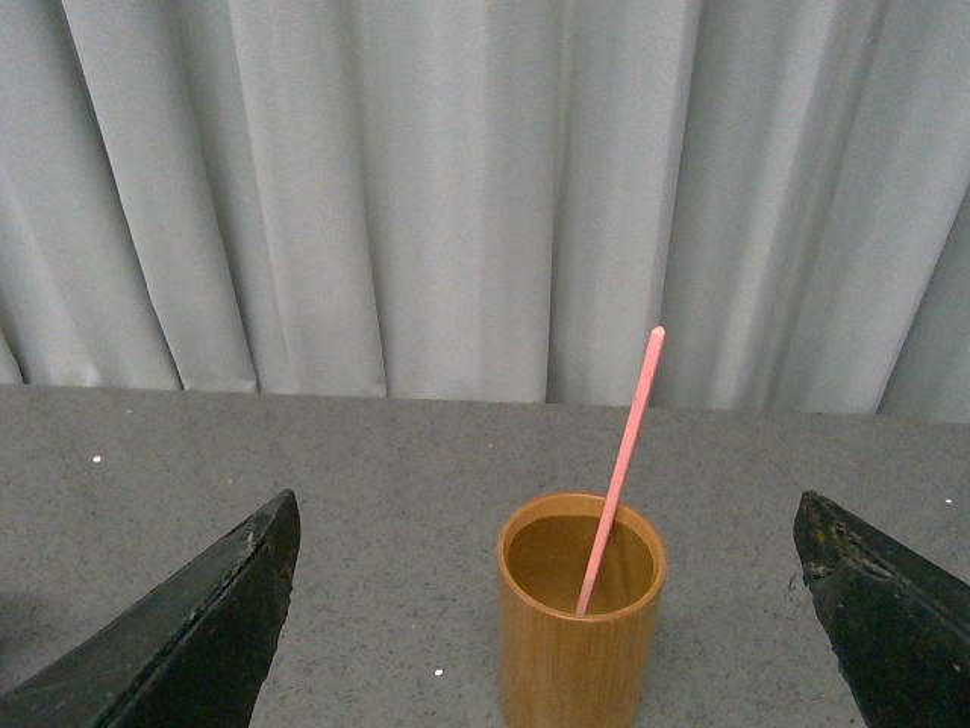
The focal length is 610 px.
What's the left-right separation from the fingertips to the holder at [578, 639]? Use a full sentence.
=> The left-right offset of the holder with respect to the end effector is 33 mm right.
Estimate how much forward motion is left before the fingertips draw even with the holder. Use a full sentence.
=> Along where the gripper points, the separation between its tips and the holder is 99 mm.
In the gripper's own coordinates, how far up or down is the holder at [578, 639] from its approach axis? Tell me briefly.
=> It's 171 mm down in the gripper's frame.
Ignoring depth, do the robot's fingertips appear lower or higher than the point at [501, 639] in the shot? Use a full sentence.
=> In the shot, the robot's fingertips appear higher than the point at [501, 639].
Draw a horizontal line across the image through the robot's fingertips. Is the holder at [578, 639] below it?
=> Yes.
